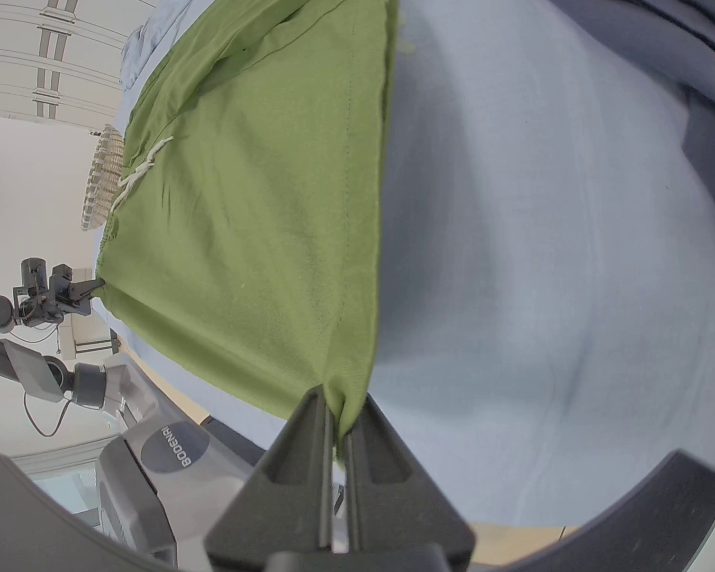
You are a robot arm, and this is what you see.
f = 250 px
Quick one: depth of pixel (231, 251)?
14.1 cm
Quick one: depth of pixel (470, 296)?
8.9 cm
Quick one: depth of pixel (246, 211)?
13.3 cm
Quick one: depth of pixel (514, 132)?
7.5 cm
